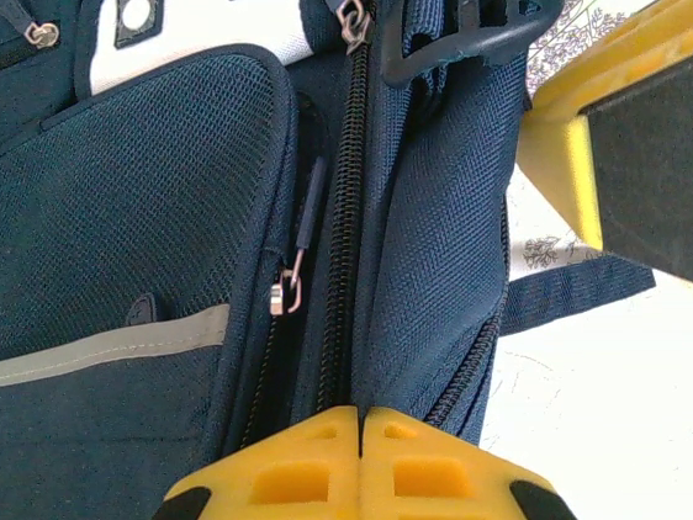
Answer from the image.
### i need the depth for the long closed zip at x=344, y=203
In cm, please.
11.6 cm

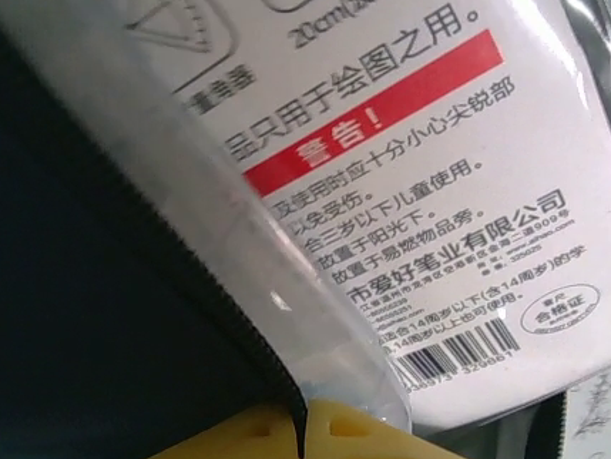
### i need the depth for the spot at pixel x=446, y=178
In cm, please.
9.2 cm

